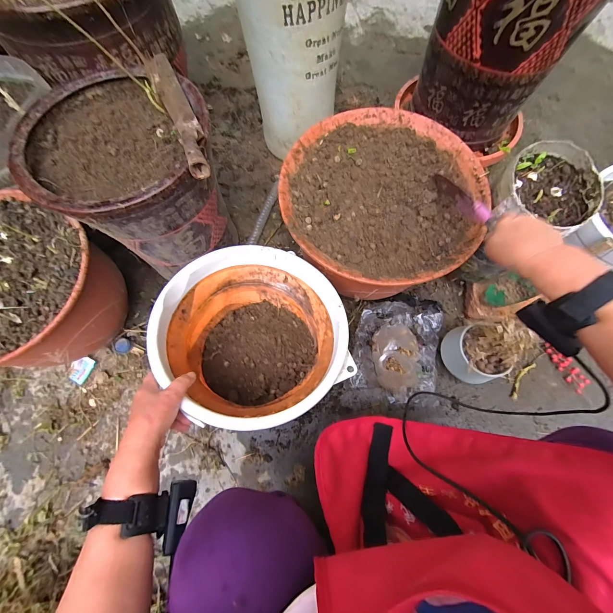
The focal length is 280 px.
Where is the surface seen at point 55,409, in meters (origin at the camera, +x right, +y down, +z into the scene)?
(-0.600, 0.246, 0.677)

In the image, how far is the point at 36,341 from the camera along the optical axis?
467mm

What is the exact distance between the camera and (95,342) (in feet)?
2.10

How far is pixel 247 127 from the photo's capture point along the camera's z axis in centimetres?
95.5

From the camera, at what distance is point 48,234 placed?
533mm

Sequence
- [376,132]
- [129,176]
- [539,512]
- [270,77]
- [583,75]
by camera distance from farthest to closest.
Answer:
[583,75] > [270,77] > [376,132] > [129,176] > [539,512]

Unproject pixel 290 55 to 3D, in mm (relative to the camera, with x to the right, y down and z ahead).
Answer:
(-33, -524, 590)

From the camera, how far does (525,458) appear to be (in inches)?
13.53

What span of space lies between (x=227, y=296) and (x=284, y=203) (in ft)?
0.75

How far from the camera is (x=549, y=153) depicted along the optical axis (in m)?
0.51

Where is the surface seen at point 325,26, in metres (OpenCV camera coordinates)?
(0.039, -0.564, 0.570)

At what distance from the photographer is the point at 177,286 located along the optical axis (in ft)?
1.60

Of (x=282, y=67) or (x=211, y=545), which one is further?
(x=282, y=67)

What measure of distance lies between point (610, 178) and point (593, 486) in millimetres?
584

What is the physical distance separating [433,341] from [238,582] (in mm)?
598

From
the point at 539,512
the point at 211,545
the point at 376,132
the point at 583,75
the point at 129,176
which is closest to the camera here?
the point at 211,545

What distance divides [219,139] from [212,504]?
1.01m

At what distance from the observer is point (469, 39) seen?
1.921 ft

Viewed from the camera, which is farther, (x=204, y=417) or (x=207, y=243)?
(x=207, y=243)

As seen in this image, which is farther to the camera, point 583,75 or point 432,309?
point 583,75

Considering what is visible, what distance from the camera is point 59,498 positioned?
61.9cm

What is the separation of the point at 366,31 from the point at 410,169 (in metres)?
1.01

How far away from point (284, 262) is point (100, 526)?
1.407 ft
